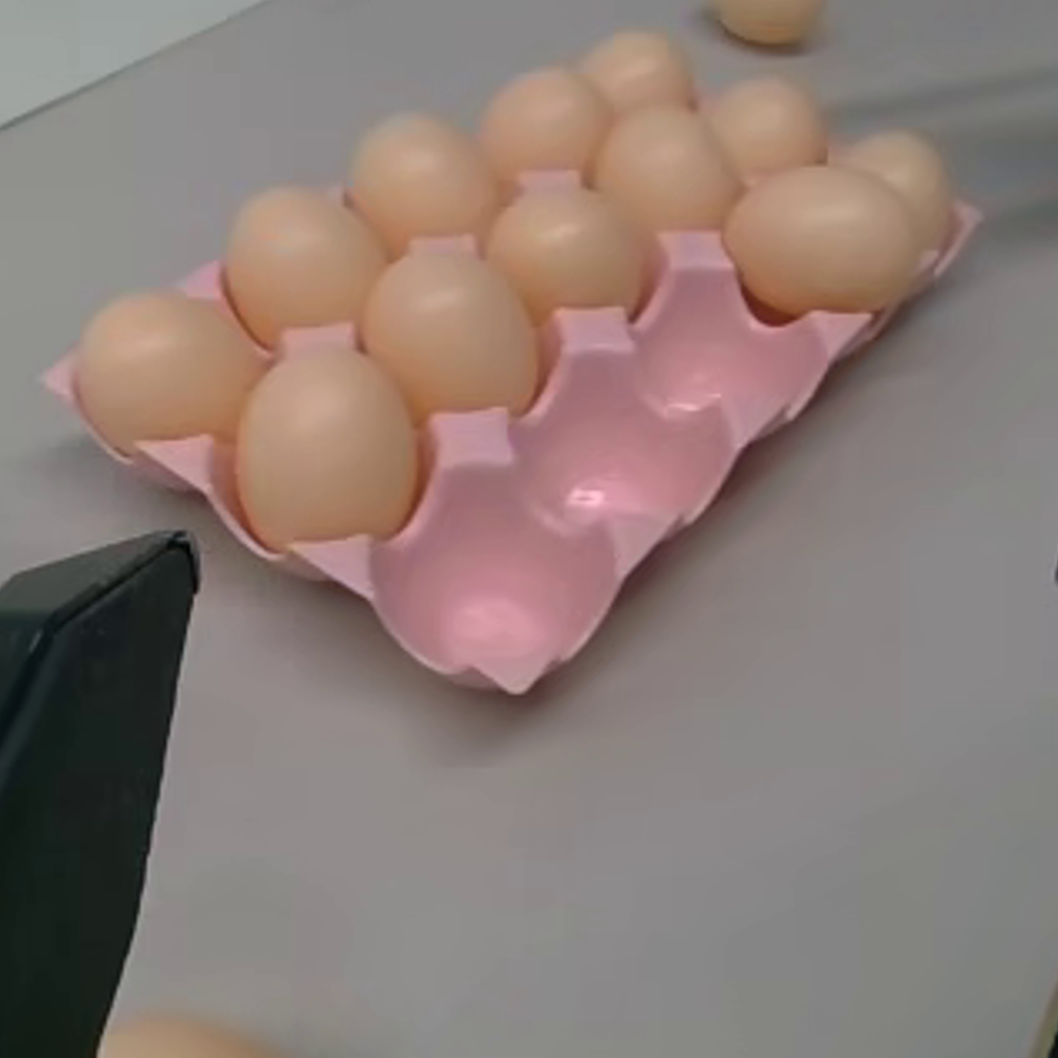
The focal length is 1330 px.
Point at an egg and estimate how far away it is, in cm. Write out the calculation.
Pixel: (325, 458)
Edge pixels: (312, 348), (336, 540)
Size in the image = √((336 - 312)² + (540 - 348)²) = 193 px
Real size ≈ 4.0 cm
Depth = focal length × real size / size in the image = 1330 × 4.0 / 193 = 27.6 cm
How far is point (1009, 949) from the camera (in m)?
0.23
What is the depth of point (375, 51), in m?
0.46
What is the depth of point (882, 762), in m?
0.26
